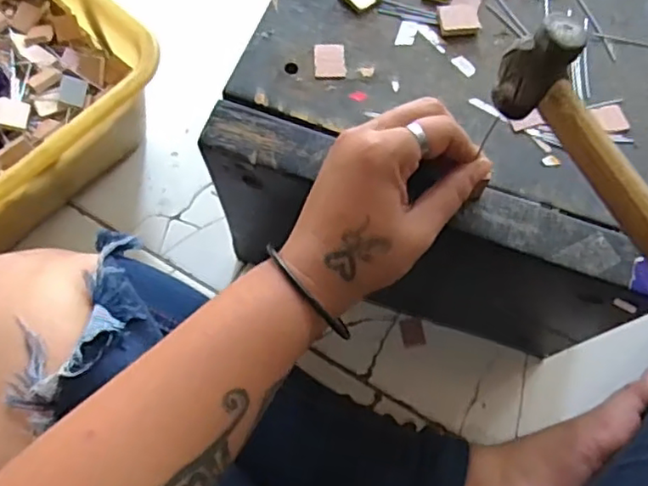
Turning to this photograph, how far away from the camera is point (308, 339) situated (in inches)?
11.72

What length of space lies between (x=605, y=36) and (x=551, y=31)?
0.20 m

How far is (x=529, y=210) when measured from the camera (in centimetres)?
34.8

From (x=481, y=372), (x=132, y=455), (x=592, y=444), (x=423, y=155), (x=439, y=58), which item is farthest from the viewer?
(x=481, y=372)

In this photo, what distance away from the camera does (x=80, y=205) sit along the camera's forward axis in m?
0.57

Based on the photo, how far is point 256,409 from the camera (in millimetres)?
286

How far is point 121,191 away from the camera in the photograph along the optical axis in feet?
1.92

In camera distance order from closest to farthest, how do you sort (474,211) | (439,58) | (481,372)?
(474,211) < (439,58) < (481,372)

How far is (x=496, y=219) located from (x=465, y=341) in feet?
0.70

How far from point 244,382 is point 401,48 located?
229 millimetres

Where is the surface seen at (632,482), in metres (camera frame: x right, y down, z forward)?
(0.199, 0.154, 0.396)

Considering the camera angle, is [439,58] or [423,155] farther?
[439,58]

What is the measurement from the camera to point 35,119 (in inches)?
19.54

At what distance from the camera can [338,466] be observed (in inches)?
17.20

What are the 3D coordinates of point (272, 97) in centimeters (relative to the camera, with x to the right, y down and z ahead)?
(-3.0, -8.7, 36.8)

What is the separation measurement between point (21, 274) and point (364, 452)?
254 mm

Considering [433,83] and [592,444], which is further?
[592,444]

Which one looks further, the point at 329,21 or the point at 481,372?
the point at 481,372

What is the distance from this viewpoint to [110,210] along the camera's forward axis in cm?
58.3

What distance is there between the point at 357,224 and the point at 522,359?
0.30 meters

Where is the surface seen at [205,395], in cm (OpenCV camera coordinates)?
(-5.1, 6.6, 27.4)

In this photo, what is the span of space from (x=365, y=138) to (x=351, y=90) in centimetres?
9.6

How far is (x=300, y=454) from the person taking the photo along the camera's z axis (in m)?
0.43
